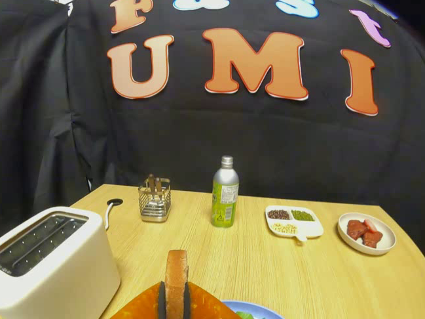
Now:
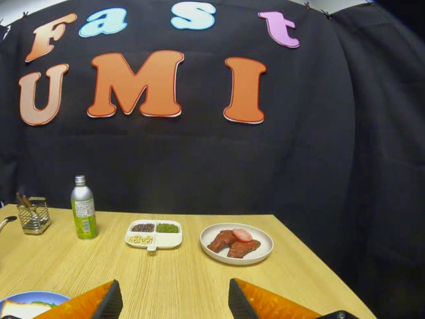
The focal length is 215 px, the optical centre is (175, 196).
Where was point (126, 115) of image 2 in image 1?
[250, 94]
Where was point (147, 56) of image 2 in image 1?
[265, 35]
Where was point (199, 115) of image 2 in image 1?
[322, 102]
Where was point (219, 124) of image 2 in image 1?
[341, 112]
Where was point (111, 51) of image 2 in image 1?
[223, 26]
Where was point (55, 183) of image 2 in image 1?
[161, 162]
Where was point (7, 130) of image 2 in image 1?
[95, 105]
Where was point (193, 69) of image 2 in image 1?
[313, 55]
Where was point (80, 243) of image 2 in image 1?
[219, 233]
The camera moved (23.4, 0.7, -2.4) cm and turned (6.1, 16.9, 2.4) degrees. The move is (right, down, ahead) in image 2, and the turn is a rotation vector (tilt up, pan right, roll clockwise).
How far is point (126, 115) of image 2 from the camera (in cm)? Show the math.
Match in image 1: (250, 94)
Lens distortion: too large to triangulate
Depth ≈ 75.6 cm
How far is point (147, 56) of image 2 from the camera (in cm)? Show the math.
Match in image 1: (265, 35)
Lens distortion: too large to triangulate
Depth ≈ 65.0 cm
